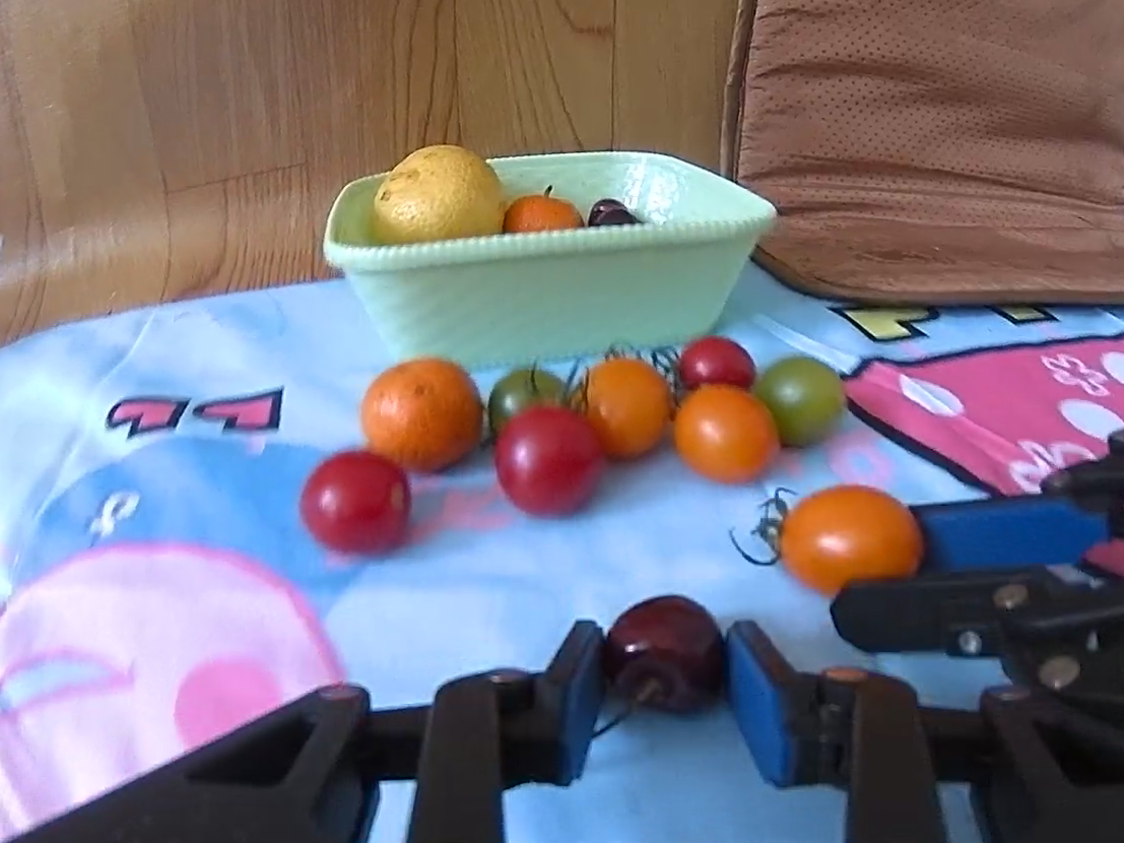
How wide must the gripper open to fit around the red tomato located at (546, 456)? Report lengths in m. Round it.
Answer: 0.03 m.
Estimate depth: the green basket located at (507, 300). Report lengths in m. Round it.
Answer: 0.25 m.
I want to know how far the green tomato located at (800, 392) is from the camera. Report lengths in m. Round it.
Answer: 0.23 m.
